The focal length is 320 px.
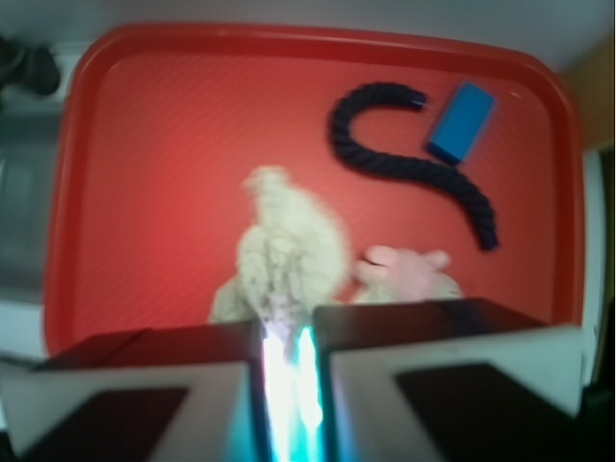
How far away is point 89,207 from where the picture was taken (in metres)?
0.24

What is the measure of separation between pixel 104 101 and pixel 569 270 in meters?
0.40

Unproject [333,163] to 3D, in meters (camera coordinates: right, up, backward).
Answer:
(0.032, 0.056, -0.245)

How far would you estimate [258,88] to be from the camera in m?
0.25

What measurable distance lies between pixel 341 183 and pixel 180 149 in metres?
0.13

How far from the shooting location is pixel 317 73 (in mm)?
252

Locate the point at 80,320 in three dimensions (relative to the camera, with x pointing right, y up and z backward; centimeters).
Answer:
(-16.4, -6.6, -23.6)

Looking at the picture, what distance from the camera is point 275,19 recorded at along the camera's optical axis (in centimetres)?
24.2

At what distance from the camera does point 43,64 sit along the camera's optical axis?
0.25 m

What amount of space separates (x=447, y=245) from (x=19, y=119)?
15.51 inches

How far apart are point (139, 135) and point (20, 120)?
0.14m

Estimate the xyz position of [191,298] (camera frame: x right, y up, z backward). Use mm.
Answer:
(-76, -47, -236)

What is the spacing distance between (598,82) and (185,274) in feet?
1.18

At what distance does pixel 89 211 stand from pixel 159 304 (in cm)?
9.3

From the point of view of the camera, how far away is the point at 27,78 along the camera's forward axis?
0.24 m

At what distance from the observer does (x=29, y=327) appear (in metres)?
0.26

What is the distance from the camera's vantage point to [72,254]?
0.24m

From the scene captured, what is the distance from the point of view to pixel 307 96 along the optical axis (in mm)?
250
